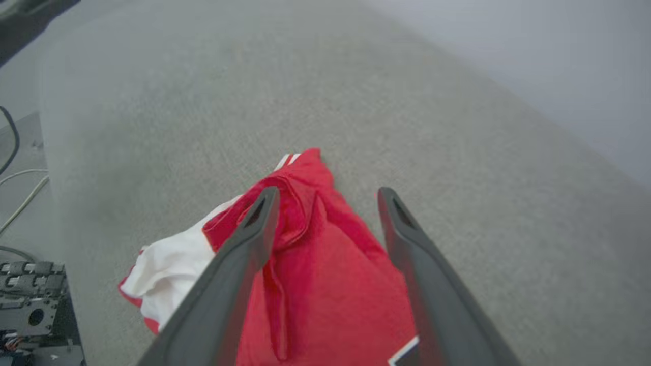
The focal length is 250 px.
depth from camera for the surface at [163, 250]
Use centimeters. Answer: 18.9
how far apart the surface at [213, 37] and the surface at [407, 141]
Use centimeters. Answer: 31.5
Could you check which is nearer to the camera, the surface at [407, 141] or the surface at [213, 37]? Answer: surface at [407, 141]
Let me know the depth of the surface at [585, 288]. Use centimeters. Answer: 18.5
